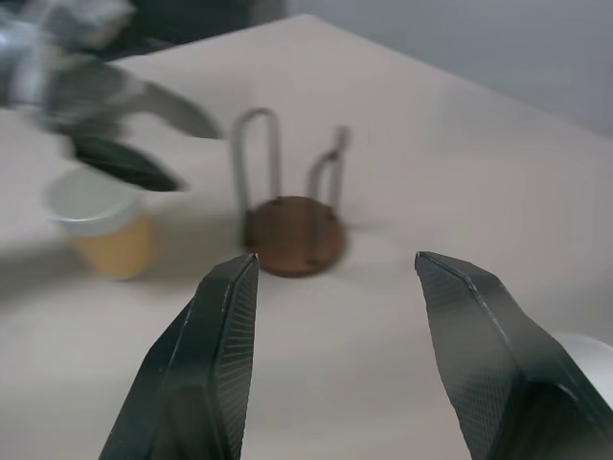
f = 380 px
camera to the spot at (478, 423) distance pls approximately 6.9 cm
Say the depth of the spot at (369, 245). approximately 36.7 cm
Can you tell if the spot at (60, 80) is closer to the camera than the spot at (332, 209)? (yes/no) yes
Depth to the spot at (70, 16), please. approximately 22.7 cm
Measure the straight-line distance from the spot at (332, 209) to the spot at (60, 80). approximately 25.6 cm
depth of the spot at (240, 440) approximately 7.3 cm
